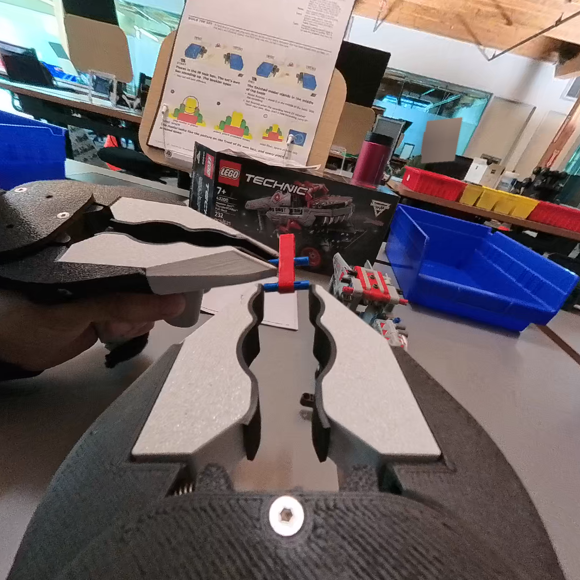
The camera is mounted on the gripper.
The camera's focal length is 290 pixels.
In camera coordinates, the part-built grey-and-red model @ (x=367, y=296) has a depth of 244 mm.
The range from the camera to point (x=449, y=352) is 354 mm.
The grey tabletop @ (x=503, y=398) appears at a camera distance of 299 mm.
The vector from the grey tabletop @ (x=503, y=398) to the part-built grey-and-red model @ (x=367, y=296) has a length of 199 mm.
